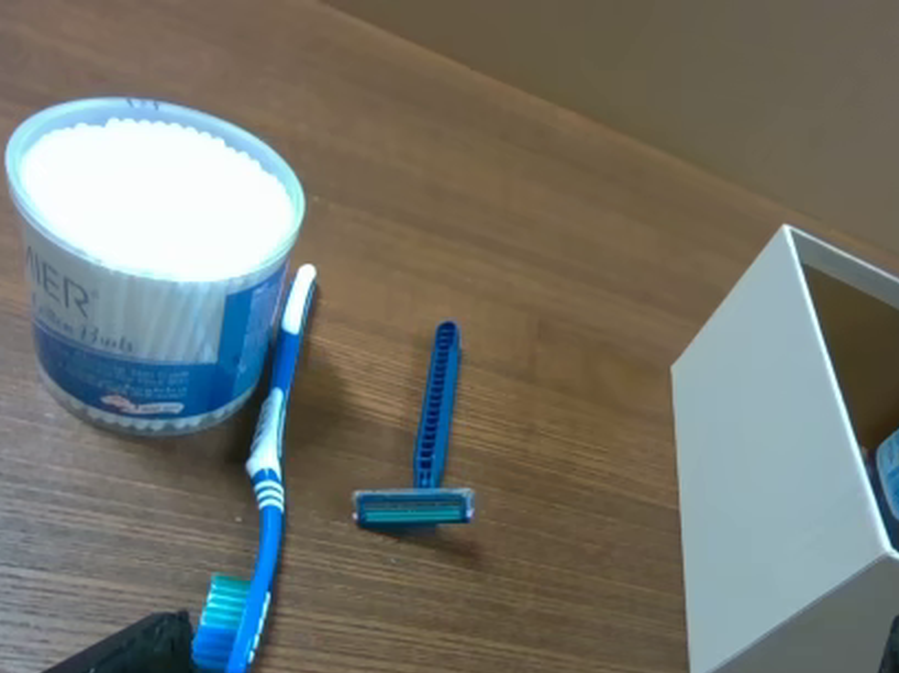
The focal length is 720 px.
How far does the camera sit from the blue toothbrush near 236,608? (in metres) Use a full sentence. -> From the lens, the blue toothbrush near 236,608 is about 0.22 m away.
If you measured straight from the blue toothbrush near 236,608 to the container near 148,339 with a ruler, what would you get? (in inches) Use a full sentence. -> Between the blue toothbrush near 236,608 and the container near 148,339, the distance is 3 in.
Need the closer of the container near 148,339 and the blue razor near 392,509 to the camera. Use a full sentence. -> Between the container near 148,339 and the blue razor near 392,509, the one more in the foreground is the container.
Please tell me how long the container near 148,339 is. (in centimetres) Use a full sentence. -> The true length of the container near 148,339, not its pixel size, is 11 cm.
